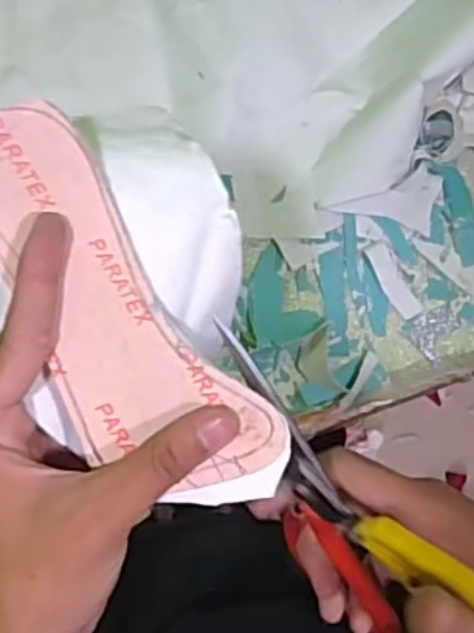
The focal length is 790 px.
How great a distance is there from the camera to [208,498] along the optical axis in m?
0.305

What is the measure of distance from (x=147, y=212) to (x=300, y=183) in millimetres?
379

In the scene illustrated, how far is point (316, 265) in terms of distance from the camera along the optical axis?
2.241 feet

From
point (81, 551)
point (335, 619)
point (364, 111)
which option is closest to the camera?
point (81, 551)

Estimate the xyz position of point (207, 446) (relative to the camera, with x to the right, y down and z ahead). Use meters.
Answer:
(-0.011, 0.048, 0.293)

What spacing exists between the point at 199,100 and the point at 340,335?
23.2 cm

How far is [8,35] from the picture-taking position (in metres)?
0.685

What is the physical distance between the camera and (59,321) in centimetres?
30.8

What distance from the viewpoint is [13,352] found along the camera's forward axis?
0.293 m

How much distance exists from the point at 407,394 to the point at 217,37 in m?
0.345

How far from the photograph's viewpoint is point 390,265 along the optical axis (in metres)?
0.684

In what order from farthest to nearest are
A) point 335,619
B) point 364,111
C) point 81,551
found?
point 364,111 > point 335,619 > point 81,551

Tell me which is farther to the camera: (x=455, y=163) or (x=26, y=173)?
(x=455, y=163)

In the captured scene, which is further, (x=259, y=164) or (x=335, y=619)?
(x=259, y=164)

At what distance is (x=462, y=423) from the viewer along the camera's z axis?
4.762ft

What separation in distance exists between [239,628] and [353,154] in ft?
1.339

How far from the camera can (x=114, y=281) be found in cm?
30.9

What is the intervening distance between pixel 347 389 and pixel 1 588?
427mm

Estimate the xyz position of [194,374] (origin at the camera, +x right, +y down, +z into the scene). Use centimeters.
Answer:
(-1.6, 2.2, 30.4)

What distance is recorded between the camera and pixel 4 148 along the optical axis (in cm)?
29.6

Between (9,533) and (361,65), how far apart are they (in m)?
0.540

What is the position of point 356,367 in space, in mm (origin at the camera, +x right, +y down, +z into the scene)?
(104, 44, 679)
